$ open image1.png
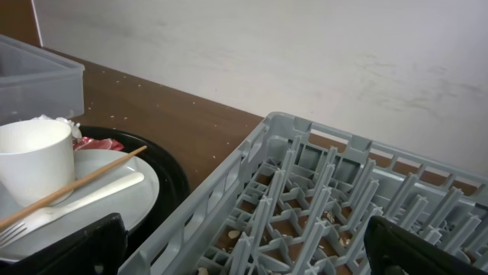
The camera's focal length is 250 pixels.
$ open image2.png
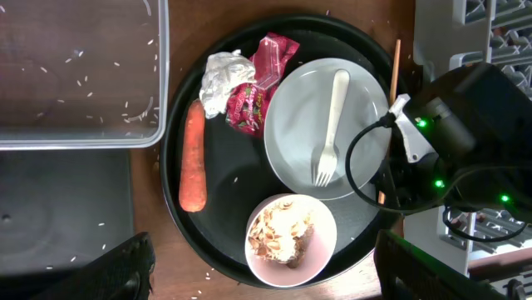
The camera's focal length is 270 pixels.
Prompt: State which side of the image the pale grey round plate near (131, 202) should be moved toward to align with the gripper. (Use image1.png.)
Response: right

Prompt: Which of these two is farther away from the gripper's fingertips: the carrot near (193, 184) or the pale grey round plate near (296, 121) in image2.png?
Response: the pale grey round plate

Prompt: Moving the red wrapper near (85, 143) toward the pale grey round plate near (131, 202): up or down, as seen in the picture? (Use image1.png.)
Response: down

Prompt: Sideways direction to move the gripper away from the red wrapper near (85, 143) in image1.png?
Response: right

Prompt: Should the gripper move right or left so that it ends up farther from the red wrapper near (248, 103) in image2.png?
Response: right

